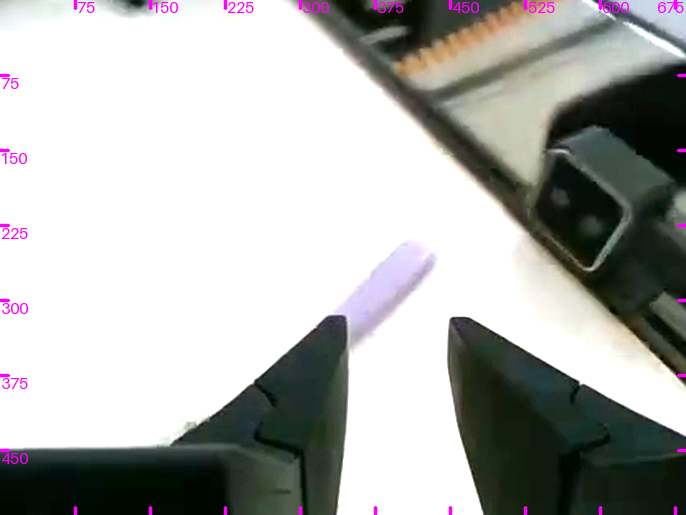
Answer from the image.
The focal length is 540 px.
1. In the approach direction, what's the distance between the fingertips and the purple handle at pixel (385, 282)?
4.9 inches along the approach axis.
